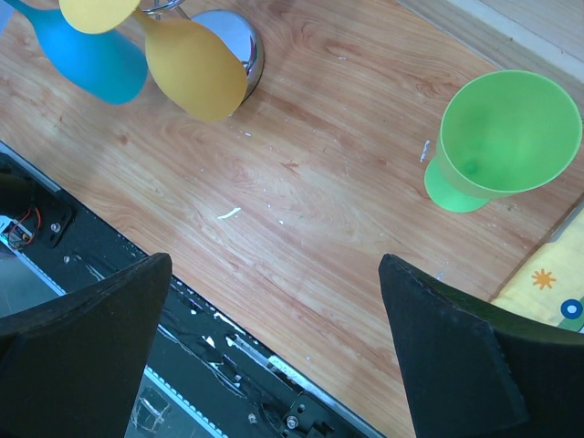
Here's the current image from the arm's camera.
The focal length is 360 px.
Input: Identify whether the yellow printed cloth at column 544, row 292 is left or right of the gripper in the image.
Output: Going by the photo, right.
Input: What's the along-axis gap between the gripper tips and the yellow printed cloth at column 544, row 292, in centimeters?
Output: 8.3cm in the pointing direction.
